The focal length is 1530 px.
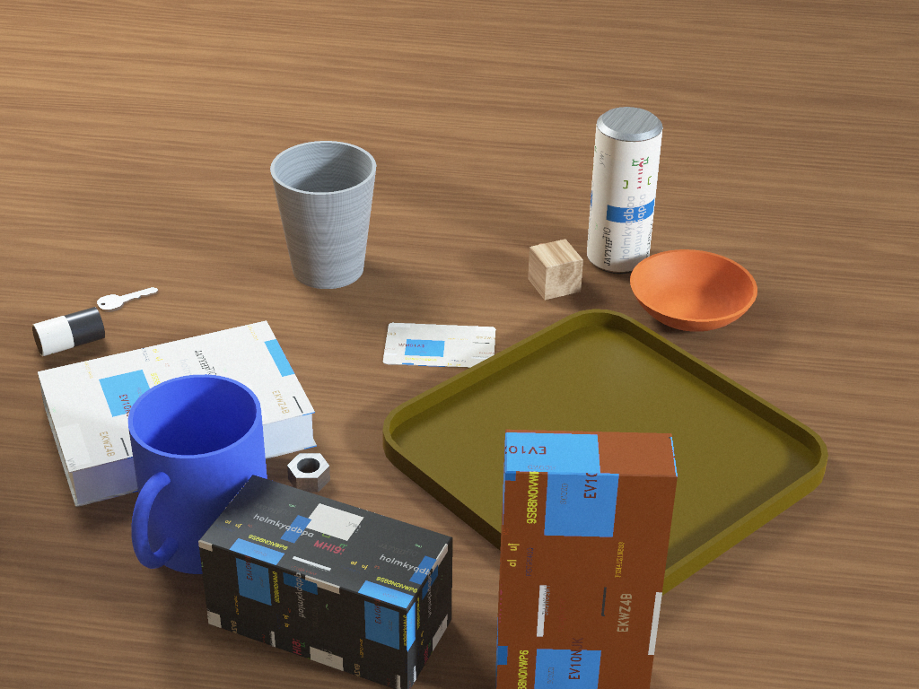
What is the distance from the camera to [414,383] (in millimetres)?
1170

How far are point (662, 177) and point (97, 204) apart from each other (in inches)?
20.31

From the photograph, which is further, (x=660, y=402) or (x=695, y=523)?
(x=660, y=402)

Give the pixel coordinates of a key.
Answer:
(118, 301)

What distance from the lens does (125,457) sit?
3.439 feet

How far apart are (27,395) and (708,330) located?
0.529 m

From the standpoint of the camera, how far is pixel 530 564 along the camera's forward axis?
852mm

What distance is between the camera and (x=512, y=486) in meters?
0.817

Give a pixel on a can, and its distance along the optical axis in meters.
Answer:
(623, 188), 1.238 meters

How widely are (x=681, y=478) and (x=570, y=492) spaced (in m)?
0.282

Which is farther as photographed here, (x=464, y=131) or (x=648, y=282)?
(x=464, y=131)

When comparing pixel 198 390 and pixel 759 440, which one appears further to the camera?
pixel 759 440

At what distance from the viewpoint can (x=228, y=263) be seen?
129.8cm

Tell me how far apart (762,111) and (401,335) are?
20.34 inches

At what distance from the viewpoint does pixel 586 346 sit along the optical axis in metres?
1.205

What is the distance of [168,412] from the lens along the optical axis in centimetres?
101.8

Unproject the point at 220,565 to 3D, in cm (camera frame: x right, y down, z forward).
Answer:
(-14.5, 13.5, 93.2)

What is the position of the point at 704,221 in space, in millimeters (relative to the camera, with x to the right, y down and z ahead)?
(217, -110, 1361)

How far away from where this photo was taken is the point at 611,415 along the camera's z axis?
1137 mm
